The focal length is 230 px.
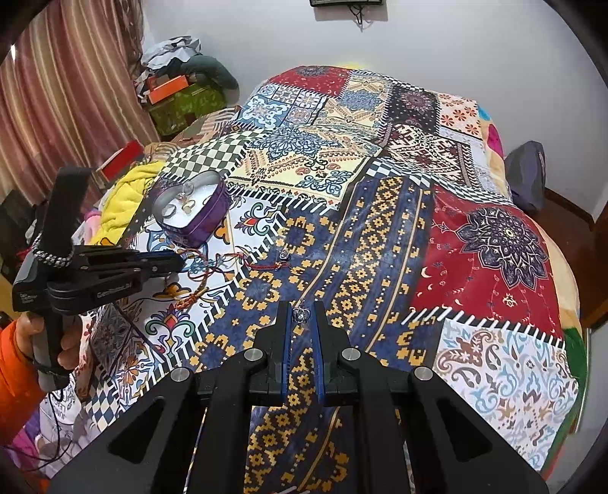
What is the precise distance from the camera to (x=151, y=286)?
213 millimetres

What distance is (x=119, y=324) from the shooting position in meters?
0.187

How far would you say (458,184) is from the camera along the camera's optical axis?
1.072 feet

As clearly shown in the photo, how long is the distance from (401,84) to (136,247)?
32.12 inches

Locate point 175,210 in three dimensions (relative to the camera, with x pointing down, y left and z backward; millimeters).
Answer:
(-52, 152, -266)

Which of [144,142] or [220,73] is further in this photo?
[144,142]

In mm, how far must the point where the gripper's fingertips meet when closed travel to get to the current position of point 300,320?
57

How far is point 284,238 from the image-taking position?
0.246m

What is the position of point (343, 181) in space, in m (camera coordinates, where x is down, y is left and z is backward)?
(-0.075, -0.051, -0.244)

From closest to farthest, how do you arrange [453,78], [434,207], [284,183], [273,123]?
[434,207]
[284,183]
[273,123]
[453,78]

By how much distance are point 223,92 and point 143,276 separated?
1896 mm

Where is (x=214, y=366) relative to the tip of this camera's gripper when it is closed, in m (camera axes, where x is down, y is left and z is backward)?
(0.055, 0.067, -0.034)

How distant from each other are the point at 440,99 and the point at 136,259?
807mm

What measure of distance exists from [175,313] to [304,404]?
143 mm

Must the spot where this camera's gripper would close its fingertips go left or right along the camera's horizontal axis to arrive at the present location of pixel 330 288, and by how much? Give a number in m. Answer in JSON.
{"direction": "right", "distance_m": 0.028}

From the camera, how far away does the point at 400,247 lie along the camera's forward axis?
209mm

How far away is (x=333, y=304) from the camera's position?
0.625 ft

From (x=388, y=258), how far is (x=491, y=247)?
10.3cm

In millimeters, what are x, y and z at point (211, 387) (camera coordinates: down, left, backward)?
(45, 28, -64)

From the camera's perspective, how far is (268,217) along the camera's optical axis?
0.864ft

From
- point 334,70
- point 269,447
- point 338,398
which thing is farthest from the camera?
point 334,70

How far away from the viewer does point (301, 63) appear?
1143mm

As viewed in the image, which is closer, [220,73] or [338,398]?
[338,398]

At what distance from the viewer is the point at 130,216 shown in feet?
1.481

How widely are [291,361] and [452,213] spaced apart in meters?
0.209

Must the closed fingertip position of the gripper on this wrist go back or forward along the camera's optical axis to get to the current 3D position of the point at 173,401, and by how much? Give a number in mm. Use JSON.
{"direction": "back", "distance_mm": 79}
